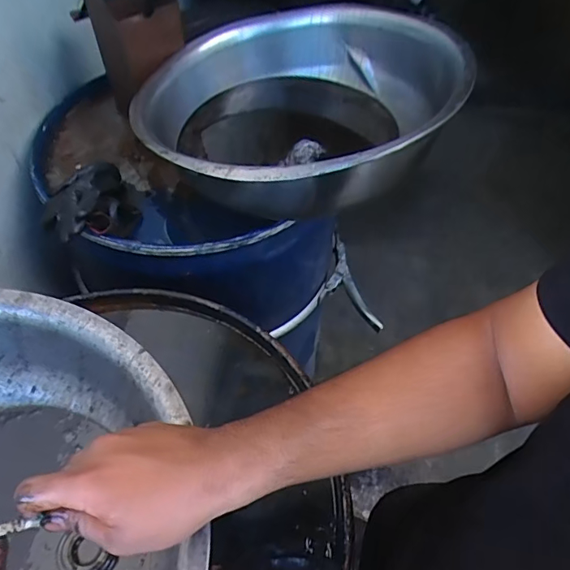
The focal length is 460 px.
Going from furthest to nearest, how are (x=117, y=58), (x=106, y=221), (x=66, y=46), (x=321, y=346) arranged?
(x=321, y=346)
(x=66, y=46)
(x=117, y=58)
(x=106, y=221)

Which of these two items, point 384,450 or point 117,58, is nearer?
point 384,450

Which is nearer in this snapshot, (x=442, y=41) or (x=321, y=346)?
(x=442, y=41)

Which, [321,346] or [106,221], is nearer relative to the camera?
[106,221]

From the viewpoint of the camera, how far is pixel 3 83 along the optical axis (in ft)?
2.726

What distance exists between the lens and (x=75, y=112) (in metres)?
0.951

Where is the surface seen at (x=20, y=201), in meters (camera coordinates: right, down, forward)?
(-0.505, -0.159, 0.880)

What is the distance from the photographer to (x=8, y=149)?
2.793 ft

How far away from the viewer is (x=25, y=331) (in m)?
0.518

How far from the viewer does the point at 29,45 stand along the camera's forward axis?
890 mm

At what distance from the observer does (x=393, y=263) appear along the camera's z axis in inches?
65.99

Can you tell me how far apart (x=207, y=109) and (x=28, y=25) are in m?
0.374

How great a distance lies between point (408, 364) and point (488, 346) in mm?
59

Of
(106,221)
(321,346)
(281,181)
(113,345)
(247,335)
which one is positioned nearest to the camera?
(113,345)

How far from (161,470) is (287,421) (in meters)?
0.090

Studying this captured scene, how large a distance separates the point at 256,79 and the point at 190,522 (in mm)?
846

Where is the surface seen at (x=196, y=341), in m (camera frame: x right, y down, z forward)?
(-0.123, 0.078, 0.639)

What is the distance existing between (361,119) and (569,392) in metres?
0.741

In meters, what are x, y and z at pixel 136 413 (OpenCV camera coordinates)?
(-0.167, 0.144, 0.517)

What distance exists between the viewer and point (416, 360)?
344mm

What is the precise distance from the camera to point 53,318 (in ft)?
1.628

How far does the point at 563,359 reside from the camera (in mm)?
290

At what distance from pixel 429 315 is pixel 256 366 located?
1204mm
